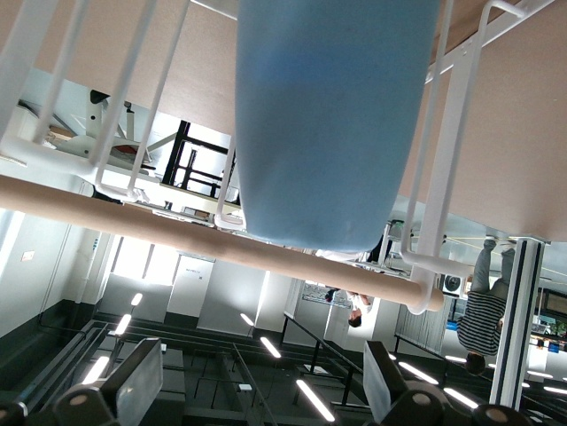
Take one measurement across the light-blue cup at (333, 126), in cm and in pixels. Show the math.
Real size ~ 7.6 cm
Opposite edges: (236, 126), (415, 126)
Apparent size = 415 - 236 = 179 px
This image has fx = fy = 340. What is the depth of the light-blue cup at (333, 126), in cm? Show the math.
Distance from the camera = focal length * real size / apparent size = 340 * 7.6 / 179 = 14.4 cm
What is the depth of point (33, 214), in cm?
14.3
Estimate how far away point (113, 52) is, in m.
0.347
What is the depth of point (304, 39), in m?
0.129
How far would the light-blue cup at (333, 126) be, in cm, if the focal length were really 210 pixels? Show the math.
Distance from the camera = focal length * real size / apparent size = 210 * 7.6 / 179 = 8.9 cm
